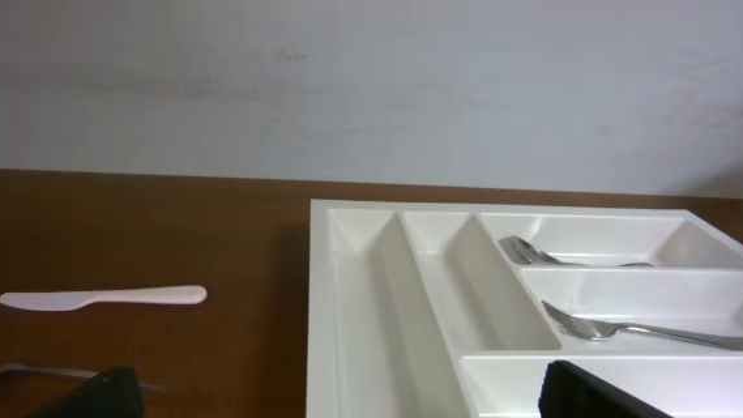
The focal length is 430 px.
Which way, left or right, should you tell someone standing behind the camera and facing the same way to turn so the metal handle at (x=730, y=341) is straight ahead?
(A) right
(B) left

A

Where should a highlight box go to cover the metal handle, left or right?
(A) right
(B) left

A

